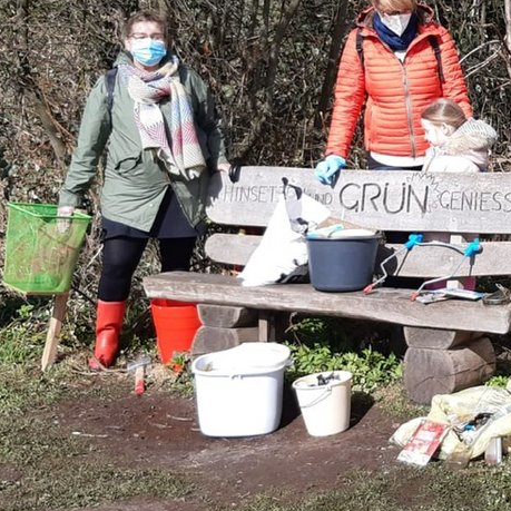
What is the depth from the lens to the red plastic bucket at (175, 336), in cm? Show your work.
Edge pixels: (168, 299), (168, 365)
Real span parallel to the image plane: about 31.7 cm
Span in the image = 365 - 299 = 66 px
Focal length: about 1120 px
Depth = focal length * real span / span in the image = 1120 * 31.7 / 66 = 537.9 cm
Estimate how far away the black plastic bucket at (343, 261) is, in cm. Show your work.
Edge pixels: (308, 261), (378, 261)
Real span parallel to the image plane: about 30.7 cm
Span in the image = 378 - 308 = 70 px
Depth = focal length * real span / span in the image = 1120 * 30.7 / 70 = 491.2 cm
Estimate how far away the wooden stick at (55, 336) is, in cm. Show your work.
Edge pixels: (62, 293), (46, 371)
Real span parallel to the image plane: about 38.7 cm
Span in the image = sqrt((62 - 46)^2 + (371 - 293)^2) = 80 px
Depth = focal length * real span / span in the image = 1120 * 38.7 / 80 = 541.8 cm
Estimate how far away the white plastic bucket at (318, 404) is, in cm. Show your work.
Edge pixels: (322, 371), (322, 437)
Real span parallel to the image plane: about 26.3 cm
Span in the image = 437 - 371 = 66 px
Depth = focal length * real span / span in the image = 1120 * 26.3 / 66 = 446.3 cm
